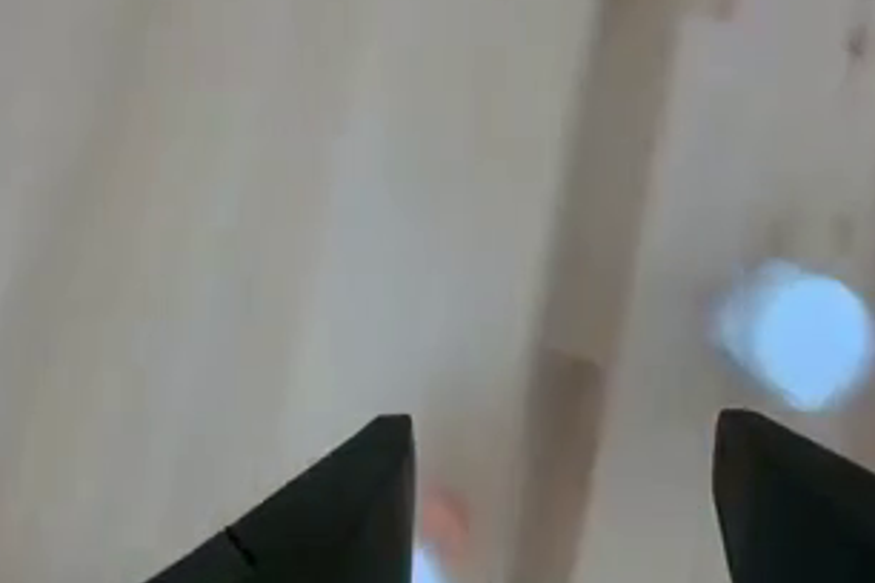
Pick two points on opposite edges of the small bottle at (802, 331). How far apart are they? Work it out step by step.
True span: about 4.1 cm
Opposite edges: (755, 379), (848, 286)
Span in the image = sqrt((848 - 755)^2 + (379 - 286)^2) = 132 px
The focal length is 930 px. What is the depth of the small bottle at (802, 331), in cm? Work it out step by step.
Distance from the camera = focal length * true span / span in the image = 930 * 4.1 / 132 = 28.9 cm
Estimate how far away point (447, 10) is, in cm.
24.5
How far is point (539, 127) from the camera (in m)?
0.241
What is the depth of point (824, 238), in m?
0.375
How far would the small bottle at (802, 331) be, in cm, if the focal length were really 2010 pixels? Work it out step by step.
Distance from the camera = focal length * true span / span in the image = 2010 * 4.1 / 132 = 62.4 cm
